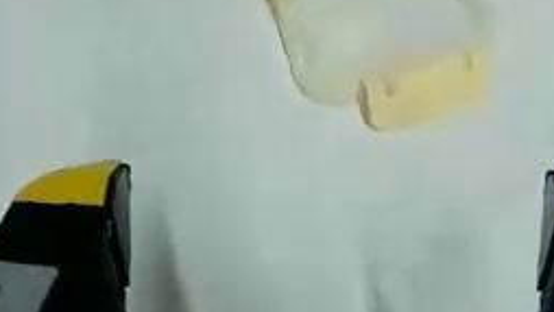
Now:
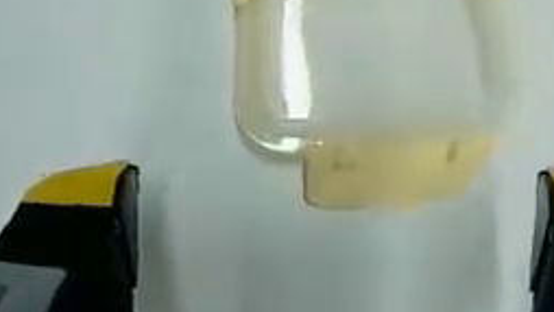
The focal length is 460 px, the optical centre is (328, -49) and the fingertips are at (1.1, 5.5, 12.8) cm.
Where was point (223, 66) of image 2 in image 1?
[273, 43]
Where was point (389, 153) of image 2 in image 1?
[422, 74]
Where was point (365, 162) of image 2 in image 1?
[407, 85]
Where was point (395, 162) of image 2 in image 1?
[429, 80]
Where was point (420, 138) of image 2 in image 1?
[440, 59]
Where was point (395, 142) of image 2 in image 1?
[424, 66]
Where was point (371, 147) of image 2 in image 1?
[407, 73]
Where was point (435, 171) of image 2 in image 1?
[460, 80]
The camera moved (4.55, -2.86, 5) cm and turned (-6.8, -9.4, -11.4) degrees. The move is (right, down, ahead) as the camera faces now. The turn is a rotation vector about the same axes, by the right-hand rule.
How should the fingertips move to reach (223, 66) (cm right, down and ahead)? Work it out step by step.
Match in image 1: (273, 43)
Lens distortion: small
Without the rotation = (273, 43) rotated by (6.8, 9.4, 11.4) degrees = (337, -18)
Shift in x = 337 − 223 = 114 px
Pixels from centre = 337 − 328 = 9 px
Depth = (focal length × move right − pixels from centre × move ahead) ÷ shift = (460 × 4.55 − 9 × 5) ÷ 114 = (2093 − 45) ÷ 114 = 2048 ÷ 114 = 18.0 cm
Right of the camera ≈ -4.2 cm
Down from the camera ≈ 4.6 cm
From the fingertips = (right, down, depth) − fingertips = (-4.2, 4.6, 18.0) − (1.1, 5.5, 12.8) = (-5.3, -0.9, 5.2) cm
Is that point where the fingertips would close? no
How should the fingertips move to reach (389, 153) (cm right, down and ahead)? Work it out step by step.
Match in image 1: (422, 74)
Lens distortion: too large to triangulate
Depth by eye ≈ 14.6 cm
Right of the camera ≈ 2.1 cm
Down from the camera ≈ 6.9 cm
From the fingertips = (right, down, depth) − fingertips = (2.1, 6.9, 14.6) − (1.1, 5.5, 12.8) = (1.0, 1.4, 1.8) cm
Is that point where the fingertips would close? no
